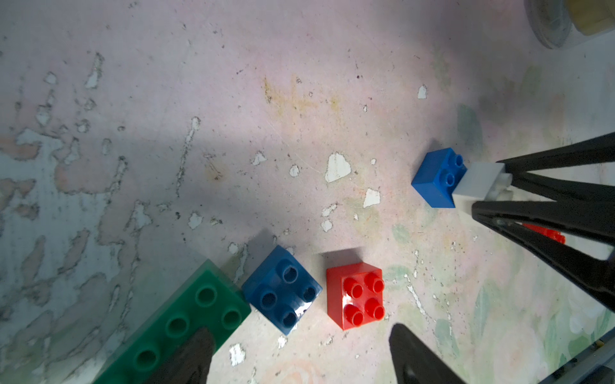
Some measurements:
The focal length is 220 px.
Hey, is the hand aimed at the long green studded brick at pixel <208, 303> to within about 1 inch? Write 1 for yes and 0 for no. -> 0
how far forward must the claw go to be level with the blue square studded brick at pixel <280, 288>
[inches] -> ~0.8 inches
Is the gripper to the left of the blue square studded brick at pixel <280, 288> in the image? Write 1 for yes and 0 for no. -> 0
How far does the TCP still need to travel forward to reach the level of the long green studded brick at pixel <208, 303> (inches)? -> ~0.2 inches
